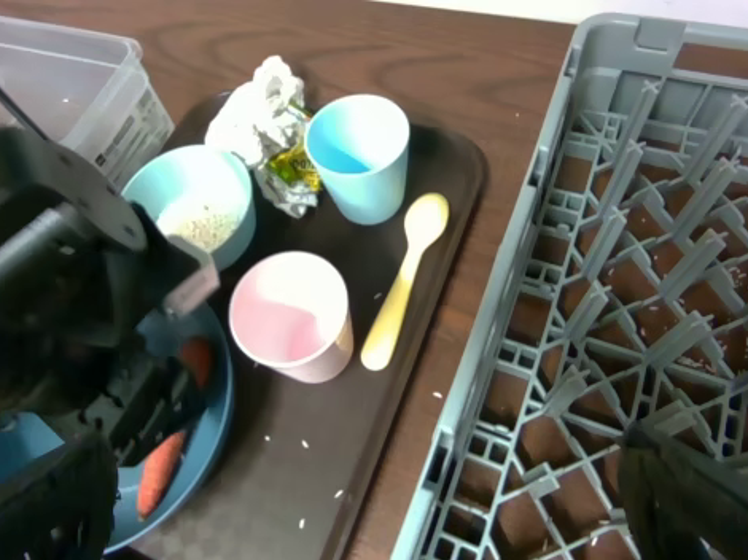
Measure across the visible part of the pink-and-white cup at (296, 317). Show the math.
Real size: about 7.7 cm
Edges: (229, 317), (349, 317)
Size in the image = 349 - 229 = 120 px
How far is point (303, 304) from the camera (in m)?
0.383
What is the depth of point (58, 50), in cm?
50.0
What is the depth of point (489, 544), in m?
0.312
